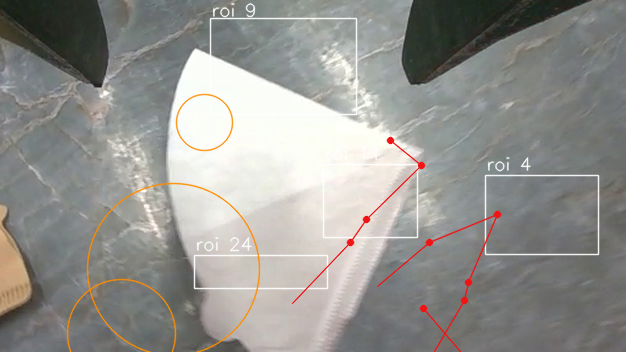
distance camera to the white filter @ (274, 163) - 238 millimeters.
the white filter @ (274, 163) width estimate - 95 millimeters.
